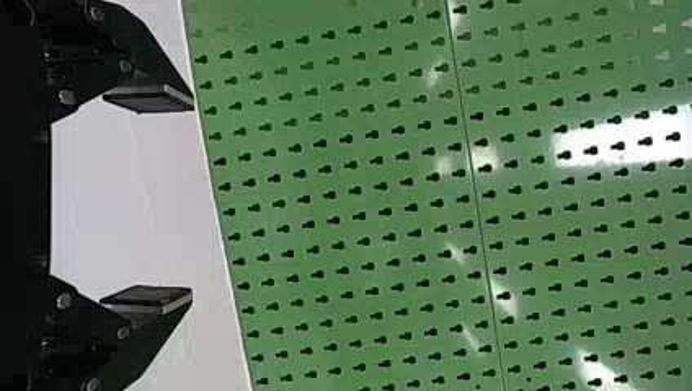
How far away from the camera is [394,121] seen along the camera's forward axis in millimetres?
669

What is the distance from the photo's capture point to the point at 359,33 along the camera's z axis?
0.667 meters

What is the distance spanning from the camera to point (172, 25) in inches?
25.31

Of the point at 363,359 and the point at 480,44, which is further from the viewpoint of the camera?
the point at 363,359

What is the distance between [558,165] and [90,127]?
0.752 metres

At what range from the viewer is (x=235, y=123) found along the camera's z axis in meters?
0.682

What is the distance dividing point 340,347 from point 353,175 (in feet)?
1.131

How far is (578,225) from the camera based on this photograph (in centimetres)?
66.6

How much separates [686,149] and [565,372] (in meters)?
0.480

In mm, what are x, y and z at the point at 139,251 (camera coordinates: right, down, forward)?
(-281, 74, 478)

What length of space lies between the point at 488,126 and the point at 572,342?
453mm

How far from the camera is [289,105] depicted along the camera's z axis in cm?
67.6

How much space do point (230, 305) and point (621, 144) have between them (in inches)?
31.84

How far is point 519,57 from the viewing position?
0.654 m

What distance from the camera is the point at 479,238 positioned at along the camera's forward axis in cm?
67.5

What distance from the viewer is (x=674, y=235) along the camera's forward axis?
659mm

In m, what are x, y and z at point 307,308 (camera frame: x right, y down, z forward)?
(-0.074, 0.220, 0.698)

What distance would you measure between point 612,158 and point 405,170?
1.277 feet

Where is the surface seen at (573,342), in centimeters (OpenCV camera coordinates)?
(44.6, 28.3, 68.1)
